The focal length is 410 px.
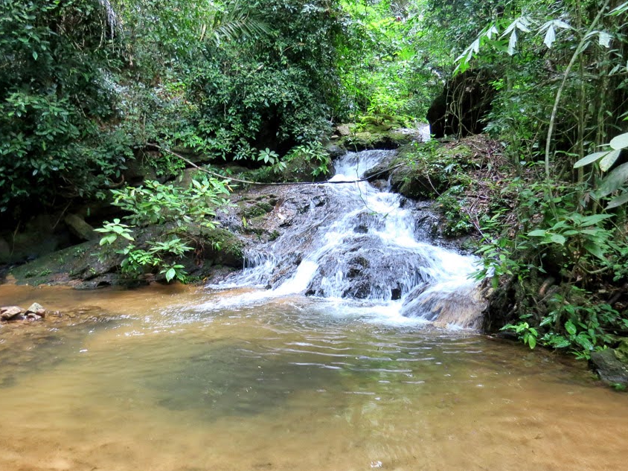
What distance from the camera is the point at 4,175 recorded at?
24.7 feet

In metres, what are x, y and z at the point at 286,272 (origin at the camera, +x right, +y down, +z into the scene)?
(-0.47, 0.63, 6.91)

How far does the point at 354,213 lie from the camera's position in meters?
8.13

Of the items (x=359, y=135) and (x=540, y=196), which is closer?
(x=540, y=196)

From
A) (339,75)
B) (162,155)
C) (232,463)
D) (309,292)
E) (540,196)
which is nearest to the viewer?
(232,463)

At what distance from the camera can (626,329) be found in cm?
324

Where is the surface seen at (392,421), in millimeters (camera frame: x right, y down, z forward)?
(435, 1034, 2271)

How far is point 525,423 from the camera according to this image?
2225mm

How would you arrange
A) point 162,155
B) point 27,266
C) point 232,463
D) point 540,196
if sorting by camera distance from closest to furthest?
point 232,463
point 540,196
point 27,266
point 162,155

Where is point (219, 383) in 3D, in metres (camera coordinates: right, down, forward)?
(-0.66, 1.03, 2.83)

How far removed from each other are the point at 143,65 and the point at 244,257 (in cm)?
411

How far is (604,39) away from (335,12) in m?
9.48

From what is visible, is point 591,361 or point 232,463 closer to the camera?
point 232,463

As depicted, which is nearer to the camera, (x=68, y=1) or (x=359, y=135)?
(x=68, y=1)

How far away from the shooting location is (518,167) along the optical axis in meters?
4.15

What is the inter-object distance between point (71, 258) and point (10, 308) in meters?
3.32

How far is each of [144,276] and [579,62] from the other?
671cm

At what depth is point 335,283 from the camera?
625 centimetres

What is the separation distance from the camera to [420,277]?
592 cm

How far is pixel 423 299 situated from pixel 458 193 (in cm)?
285

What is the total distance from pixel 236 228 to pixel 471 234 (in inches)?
173

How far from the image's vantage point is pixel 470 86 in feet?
28.3

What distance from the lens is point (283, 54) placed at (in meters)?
10.9
